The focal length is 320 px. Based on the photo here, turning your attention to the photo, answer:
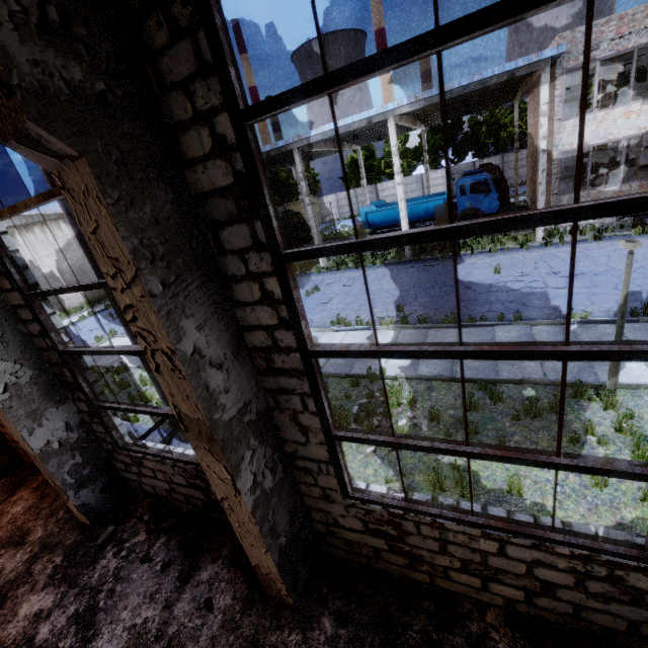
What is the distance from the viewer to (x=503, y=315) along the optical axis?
1055 centimetres

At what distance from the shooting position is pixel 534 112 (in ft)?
70.5

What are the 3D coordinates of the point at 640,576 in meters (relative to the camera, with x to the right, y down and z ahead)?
(2.76, 2.20, 2.82)

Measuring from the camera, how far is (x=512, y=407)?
7.12 m

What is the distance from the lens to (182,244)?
2.71m

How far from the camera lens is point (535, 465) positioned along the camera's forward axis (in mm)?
2758

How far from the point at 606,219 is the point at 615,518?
59.8 ft

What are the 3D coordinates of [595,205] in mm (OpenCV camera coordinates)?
(1547, -677, 1844)

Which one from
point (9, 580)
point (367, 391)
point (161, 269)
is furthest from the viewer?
point (367, 391)

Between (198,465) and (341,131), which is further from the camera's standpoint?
(341,131)

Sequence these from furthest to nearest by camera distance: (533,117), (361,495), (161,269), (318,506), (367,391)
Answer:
(533,117) → (367,391) → (318,506) → (361,495) → (161,269)

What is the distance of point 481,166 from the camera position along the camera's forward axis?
23828 millimetres

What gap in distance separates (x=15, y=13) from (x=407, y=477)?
7.14 meters

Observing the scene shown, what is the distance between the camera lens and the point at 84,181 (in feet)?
7.06

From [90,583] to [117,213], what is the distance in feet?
19.9

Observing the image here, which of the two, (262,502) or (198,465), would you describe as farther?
(198,465)

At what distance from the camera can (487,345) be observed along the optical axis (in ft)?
8.27

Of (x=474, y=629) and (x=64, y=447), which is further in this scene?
(x=64, y=447)

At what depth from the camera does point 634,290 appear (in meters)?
10.5

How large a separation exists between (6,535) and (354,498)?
7.60 meters

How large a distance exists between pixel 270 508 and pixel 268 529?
206 millimetres

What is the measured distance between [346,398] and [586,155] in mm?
42782

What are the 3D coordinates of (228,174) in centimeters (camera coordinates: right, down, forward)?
(-77, -120, 261)
